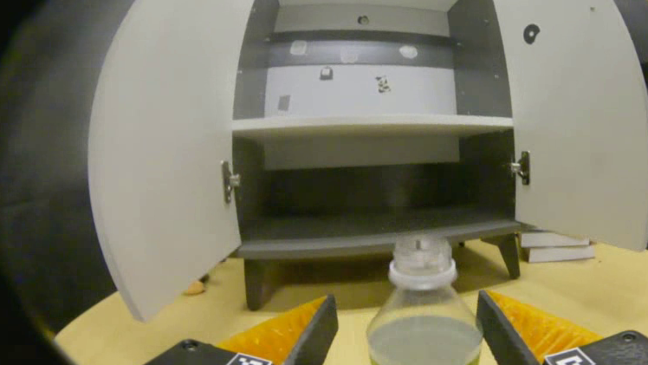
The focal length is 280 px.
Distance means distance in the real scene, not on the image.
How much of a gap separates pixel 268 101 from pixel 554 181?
1.970 ft

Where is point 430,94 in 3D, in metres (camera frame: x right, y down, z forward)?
(0.252, -0.250, 0.612)

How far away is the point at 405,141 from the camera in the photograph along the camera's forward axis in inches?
24.01

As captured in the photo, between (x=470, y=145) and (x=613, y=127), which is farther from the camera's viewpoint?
(x=470, y=145)

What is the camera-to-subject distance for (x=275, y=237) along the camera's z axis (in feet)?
1.44

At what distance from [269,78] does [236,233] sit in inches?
16.89

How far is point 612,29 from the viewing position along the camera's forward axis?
0.13 meters

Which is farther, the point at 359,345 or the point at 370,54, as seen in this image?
the point at 370,54

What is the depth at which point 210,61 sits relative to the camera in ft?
0.92

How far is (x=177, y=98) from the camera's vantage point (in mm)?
224

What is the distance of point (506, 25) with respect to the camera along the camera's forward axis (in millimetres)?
334

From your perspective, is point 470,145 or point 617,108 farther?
point 470,145

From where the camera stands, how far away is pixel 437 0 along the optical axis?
53.6 centimetres

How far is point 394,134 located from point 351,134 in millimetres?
84

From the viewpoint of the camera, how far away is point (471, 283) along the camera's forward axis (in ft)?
1.38

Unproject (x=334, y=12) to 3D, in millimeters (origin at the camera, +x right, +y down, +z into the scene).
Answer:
(-9, -499, 605)

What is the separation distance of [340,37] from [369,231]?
1.730 ft
